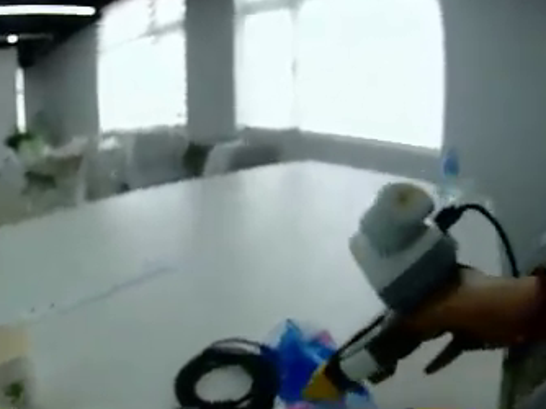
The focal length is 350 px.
As the crow flies, the paper cup near (4, 365) to the thin pale strip near (113, 290) is 0.29 m.
The white table near (326, 236) is at a depth of 0.81 m.
From the white table near (326, 236) to point (120, 2) it is 4.28 m.
From point (272, 79) to point (95, 31) it is 2.89 m.
Point (313, 12) and point (146, 370) are 2.76 m apart.
Point (313, 12) sits 2.44 m from the camera.
From the camera's viewpoint, the farther of point (95, 31) and the paper cup near (4, 365) is point (95, 31).
In this image, the depth of the thin pale strip near (113, 290) is roughly 0.49 m.
